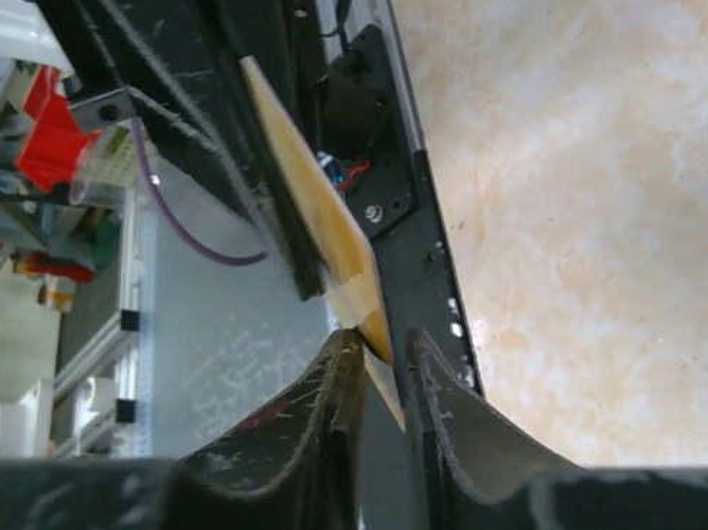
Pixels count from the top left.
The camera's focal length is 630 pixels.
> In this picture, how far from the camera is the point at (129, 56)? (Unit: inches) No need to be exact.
Around 6 in.
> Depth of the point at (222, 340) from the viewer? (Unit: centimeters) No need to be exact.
Roughly 64 cm.
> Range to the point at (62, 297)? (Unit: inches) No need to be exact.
Estimated at 166 in.
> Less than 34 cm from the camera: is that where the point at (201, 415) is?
no
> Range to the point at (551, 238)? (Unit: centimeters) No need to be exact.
36 cm, roughly.
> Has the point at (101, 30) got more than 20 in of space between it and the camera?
no
